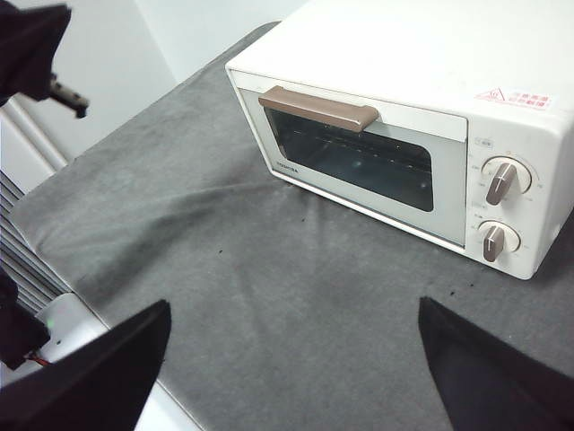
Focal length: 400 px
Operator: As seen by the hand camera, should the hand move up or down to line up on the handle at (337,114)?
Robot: up
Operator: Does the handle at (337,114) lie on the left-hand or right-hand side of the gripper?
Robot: right
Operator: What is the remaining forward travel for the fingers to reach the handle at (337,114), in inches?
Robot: 10.6
